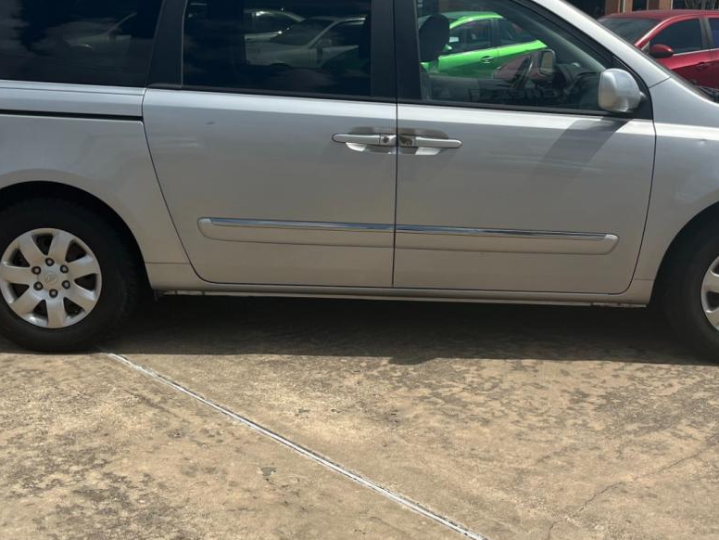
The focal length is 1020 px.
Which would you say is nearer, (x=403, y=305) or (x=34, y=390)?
(x=34, y=390)

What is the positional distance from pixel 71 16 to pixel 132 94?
48 cm

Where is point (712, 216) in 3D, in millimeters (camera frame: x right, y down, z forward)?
(1610, -243, 4604)

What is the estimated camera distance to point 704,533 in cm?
328

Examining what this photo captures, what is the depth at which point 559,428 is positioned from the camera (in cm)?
403

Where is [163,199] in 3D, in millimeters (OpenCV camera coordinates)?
(-877, -318, 4559)

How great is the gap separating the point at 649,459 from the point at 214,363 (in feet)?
6.50

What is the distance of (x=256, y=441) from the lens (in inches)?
152

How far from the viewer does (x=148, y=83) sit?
4.53 m

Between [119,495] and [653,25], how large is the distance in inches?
419

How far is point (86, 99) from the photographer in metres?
4.52

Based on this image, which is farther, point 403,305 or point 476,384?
point 403,305

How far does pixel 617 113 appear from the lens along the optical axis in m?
4.52

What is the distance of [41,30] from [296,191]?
1382 millimetres

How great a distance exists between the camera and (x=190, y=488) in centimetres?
350

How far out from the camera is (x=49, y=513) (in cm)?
334

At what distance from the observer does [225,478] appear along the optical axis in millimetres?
3571

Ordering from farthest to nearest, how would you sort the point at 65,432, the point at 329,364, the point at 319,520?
the point at 329,364 > the point at 65,432 > the point at 319,520

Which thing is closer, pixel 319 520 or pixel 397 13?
pixel 319 520

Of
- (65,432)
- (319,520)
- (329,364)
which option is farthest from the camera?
(329,364)

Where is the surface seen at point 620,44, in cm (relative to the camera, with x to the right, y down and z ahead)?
(119, -103, 459)

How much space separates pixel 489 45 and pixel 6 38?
220 cm

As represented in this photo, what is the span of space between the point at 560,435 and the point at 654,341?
1333mm
